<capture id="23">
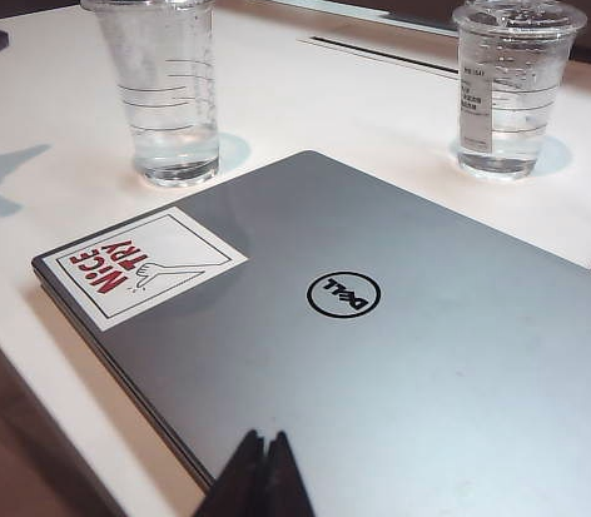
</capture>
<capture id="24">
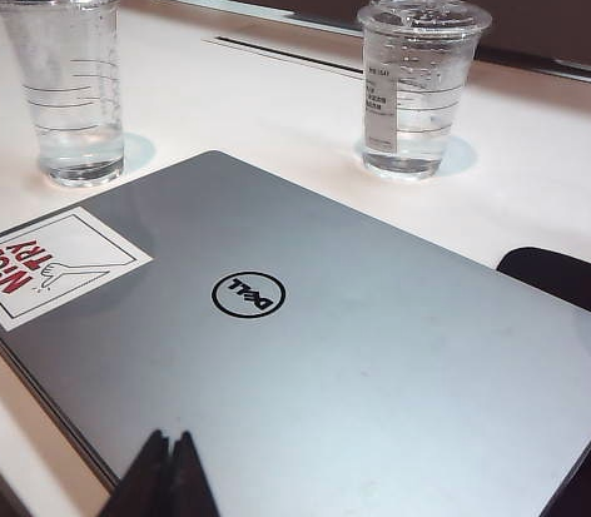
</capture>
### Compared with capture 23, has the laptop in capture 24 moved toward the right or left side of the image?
left

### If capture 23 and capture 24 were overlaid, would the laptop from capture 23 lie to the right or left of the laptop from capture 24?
right

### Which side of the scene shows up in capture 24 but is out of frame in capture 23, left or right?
right

